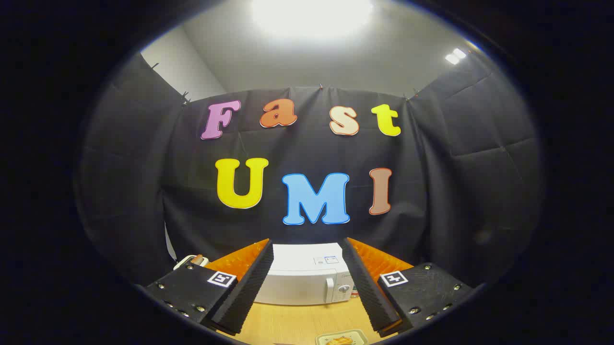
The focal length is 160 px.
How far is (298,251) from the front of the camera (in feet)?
1.962

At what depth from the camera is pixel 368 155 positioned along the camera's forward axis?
81.4cm

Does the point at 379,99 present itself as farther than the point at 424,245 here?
Yes

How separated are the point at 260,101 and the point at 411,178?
107.0 centimetres

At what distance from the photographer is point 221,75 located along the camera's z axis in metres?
1.480

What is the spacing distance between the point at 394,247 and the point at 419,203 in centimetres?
32.9

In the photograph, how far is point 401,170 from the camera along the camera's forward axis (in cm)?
80.6

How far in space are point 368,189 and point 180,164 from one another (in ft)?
3.693

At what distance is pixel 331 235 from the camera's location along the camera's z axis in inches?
29.39

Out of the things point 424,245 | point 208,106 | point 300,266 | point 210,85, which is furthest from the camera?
point 210,85

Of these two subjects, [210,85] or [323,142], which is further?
[210,85]

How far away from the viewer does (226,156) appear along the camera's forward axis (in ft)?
2.537

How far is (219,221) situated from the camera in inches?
28.18

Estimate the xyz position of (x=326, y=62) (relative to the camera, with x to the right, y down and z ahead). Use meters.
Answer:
(0.185, -1.661, 1.414)

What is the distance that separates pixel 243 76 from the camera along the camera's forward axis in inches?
61.69

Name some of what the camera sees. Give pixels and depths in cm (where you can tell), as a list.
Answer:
- pale wood-grain desk (293, 323)
- shallow rectangular tray (357, 337)
- microwave (299, 278): 38.9 cm
- upright handle (329, 289): 37.9 cm

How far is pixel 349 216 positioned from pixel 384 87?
6.432 ft

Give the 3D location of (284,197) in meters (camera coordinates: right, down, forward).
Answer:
(-0.134, 0.103, 0.758)
